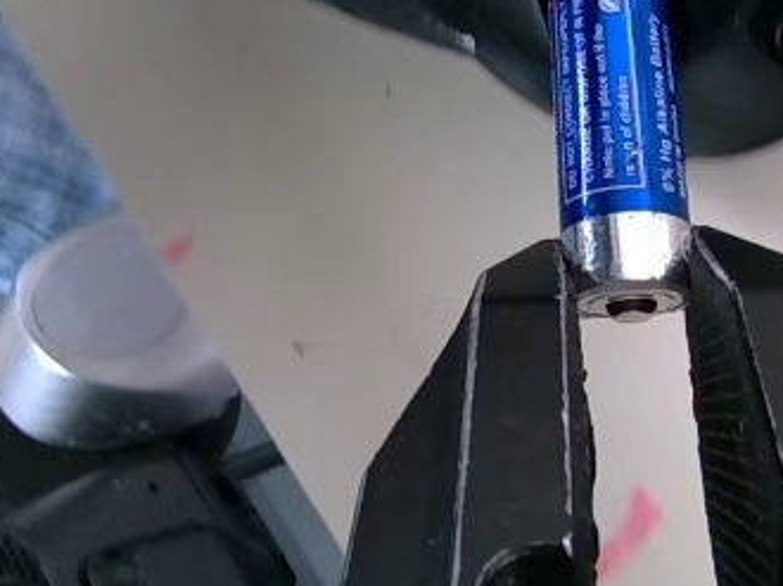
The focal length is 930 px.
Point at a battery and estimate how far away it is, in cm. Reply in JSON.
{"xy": [625, 231], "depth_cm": 9.7}
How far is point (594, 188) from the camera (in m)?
0.100
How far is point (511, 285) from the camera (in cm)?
8.6
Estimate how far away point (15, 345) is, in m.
0.349
